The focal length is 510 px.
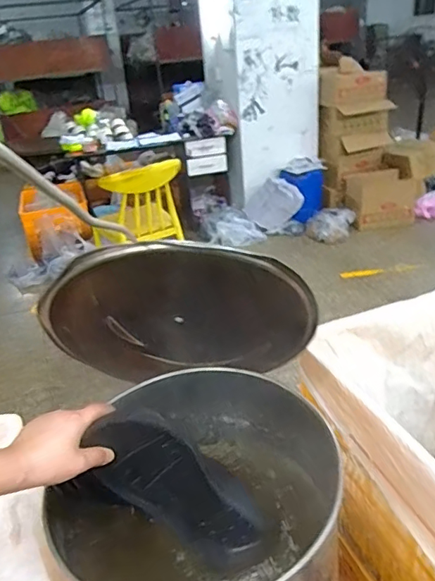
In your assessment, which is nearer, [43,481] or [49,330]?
[43,481]

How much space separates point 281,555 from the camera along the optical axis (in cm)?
62.6

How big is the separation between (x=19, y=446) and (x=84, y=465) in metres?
0.07

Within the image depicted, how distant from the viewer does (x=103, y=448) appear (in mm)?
552

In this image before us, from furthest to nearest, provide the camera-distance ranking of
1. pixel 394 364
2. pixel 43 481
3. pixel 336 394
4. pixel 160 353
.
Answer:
1. pixel 394 364
2. pixel 336 394
3. pixel 160 353
4. pixel 43 481

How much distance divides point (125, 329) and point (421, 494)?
50.8 centimetres

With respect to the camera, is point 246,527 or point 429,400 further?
point 429,400

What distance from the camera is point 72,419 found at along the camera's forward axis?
529mm

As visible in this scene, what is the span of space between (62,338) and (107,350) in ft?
0.24

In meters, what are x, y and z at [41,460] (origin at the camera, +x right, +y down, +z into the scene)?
(-0.170, 0.163, 0.482)

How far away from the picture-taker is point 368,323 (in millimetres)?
1131

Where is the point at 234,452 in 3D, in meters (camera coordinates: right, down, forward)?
(0.027, 0.256, 0.804)

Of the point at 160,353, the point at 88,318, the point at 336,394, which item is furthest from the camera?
the point at 336,394

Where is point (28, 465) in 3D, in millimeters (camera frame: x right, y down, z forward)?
(-179, 165, 471)

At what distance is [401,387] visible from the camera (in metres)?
1.21

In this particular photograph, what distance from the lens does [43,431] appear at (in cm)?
50.9

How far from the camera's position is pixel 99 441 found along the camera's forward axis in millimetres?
544

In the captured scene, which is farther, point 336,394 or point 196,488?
point 336,394

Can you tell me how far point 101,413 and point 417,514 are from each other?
0.55 meters

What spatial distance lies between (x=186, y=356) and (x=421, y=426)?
0.69 meters

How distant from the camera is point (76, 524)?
69.9cm

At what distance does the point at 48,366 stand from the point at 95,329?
1995 mm

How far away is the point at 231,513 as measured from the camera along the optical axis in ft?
2.14
